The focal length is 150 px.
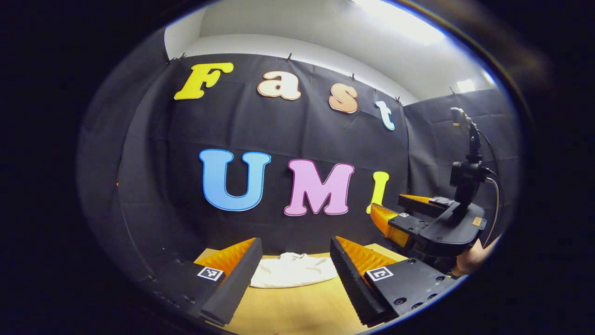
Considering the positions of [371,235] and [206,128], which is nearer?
[206,128]

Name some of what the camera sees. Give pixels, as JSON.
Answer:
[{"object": "garment", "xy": [294, 276]}, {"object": "table", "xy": [298, 307]}]

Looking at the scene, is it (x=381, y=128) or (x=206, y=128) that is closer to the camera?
(x=206, y=128)

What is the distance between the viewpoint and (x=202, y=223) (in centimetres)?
67.2

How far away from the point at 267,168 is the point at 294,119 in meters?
0.326

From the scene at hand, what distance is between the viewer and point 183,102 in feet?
1.911

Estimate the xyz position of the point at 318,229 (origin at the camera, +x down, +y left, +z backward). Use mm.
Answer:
(383, -122, -782)

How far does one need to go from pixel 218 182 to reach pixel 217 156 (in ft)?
0.474

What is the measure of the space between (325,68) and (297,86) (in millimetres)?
355

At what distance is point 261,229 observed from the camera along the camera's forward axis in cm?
73.1

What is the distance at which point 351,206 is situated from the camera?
81.0cm

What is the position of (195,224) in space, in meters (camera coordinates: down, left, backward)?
(0.354, 0.595, -0.663)

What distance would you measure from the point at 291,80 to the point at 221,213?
0.959 m

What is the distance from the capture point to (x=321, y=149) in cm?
78.1

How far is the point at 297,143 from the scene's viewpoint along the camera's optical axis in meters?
0.754

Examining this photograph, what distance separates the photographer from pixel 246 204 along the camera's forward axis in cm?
69.1

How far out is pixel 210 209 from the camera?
2.223 ft
